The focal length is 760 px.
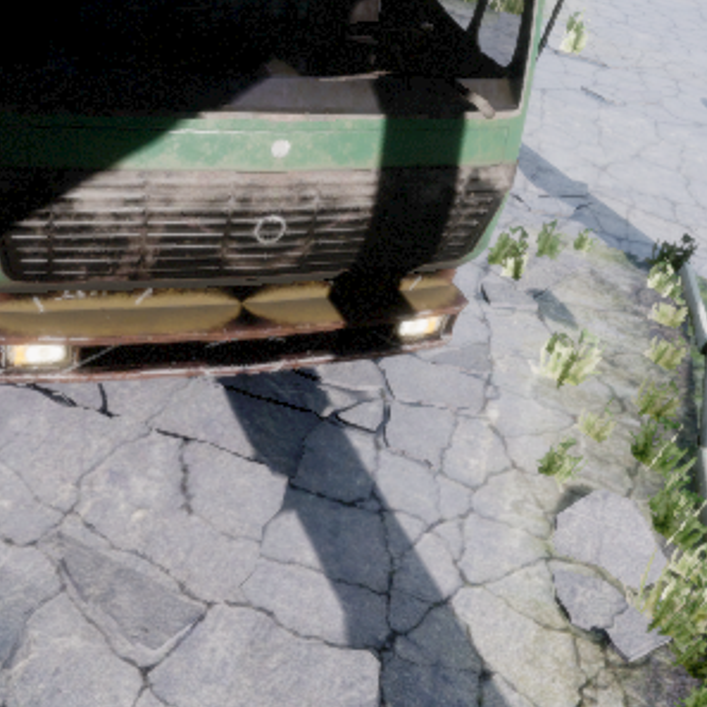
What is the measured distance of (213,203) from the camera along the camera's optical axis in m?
3.60

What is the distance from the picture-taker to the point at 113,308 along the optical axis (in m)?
4.00

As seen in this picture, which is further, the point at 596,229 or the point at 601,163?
the point at 601,163

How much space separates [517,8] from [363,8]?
40.0 ft

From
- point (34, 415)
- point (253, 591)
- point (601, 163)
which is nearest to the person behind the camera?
point (253, 591)

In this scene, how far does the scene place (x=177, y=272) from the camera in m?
3.80

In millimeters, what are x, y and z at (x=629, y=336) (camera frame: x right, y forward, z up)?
(2402, 7573, 188)

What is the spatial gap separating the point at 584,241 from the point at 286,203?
5498 millimetres

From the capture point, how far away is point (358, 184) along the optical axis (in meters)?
3.92

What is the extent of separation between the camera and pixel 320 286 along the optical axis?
4.51 metres

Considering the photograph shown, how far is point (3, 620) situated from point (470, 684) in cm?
254

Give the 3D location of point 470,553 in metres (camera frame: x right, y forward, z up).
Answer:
(0.67, 5.17, -1.24)

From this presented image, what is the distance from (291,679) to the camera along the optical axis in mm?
4147

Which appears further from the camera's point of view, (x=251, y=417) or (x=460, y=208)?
(x=251, y=417)

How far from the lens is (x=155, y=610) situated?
13.6ft

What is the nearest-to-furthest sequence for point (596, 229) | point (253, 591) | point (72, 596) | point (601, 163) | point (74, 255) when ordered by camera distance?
point (74, 255)
point (72, 596)
point (253, 591)
point (596, 229)
point (601, 163)

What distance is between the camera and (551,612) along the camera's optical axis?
5012 millimetres

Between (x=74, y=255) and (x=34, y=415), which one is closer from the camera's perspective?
(x=74, y=255)

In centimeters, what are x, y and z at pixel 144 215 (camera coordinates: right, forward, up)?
(-101, 349, 66)

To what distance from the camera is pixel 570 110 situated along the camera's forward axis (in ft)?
39.3

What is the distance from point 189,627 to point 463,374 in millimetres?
3161

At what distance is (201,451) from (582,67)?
11450mm

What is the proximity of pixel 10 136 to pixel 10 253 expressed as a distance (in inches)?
22.5
